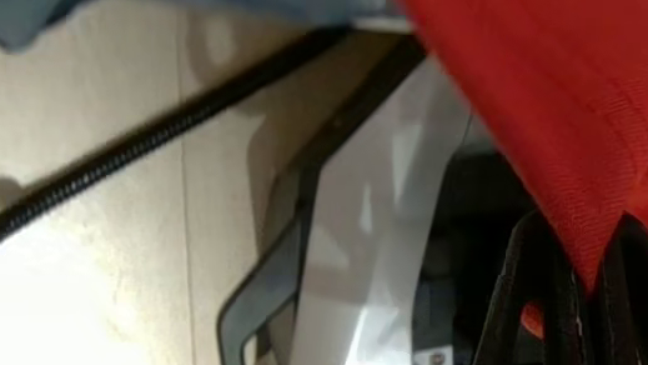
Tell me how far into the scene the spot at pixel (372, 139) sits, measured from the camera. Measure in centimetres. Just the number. 56.8
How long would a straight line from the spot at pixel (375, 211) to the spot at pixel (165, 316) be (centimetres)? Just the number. 33.4
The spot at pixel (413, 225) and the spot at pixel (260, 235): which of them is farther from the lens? spot at pixel (260, 235)
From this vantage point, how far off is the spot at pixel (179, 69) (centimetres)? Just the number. 77.3
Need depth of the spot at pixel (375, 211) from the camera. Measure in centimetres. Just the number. 57.8
